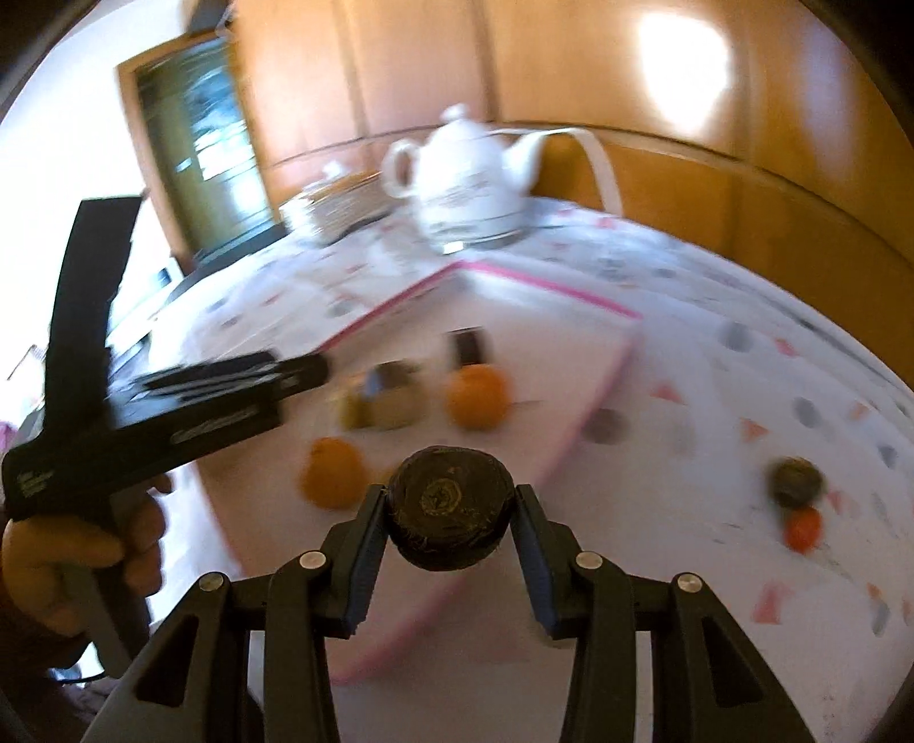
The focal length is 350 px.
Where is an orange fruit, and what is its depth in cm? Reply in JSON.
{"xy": [477, 393], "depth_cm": 19.7}
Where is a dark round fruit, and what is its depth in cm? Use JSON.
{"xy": [449, 496], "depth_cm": 10.7}
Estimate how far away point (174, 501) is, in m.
0.208
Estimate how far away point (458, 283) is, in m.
0.338
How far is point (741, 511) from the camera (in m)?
0.151
